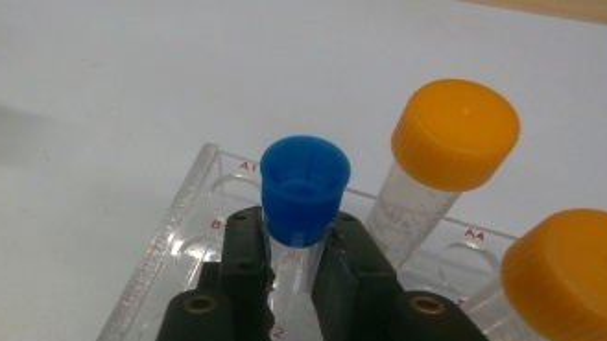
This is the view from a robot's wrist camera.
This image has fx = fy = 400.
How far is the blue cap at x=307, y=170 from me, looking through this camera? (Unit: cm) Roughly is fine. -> It's 7 cm away.
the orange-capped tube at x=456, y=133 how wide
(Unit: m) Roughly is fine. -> Best guess: 0.02 m.
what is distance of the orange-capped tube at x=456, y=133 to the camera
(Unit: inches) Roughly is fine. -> The orange-capped tube at x=456, y=133 sits about 3 in away.
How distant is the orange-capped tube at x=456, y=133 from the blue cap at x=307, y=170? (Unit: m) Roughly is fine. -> 0.03 m
